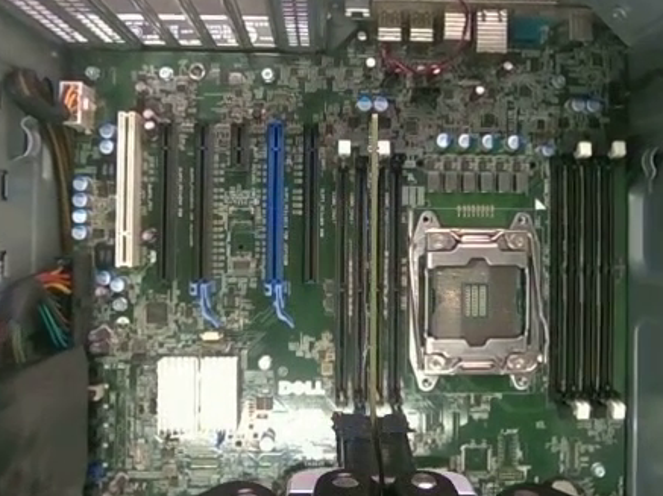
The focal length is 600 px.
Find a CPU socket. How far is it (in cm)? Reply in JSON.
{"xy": [477, 317], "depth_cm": 34.4}
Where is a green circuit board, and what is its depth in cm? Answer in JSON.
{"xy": [258, 398], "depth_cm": 34.0}
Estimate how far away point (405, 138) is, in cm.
34.6
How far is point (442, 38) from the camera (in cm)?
33.1
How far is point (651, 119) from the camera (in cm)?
32.9
